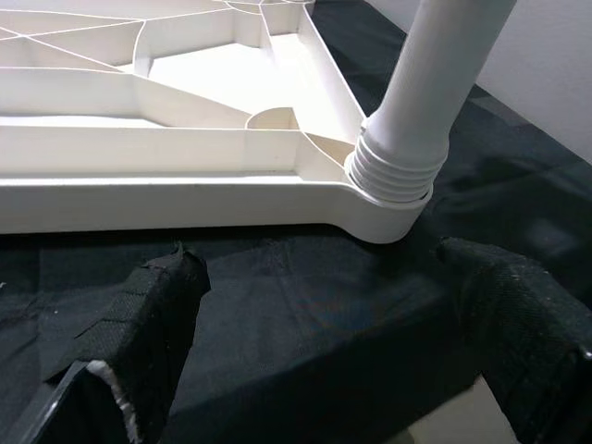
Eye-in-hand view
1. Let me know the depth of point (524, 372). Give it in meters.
0.07 m.
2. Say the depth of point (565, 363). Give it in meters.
0.06 m.
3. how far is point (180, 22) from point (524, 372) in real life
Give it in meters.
0.38 m.
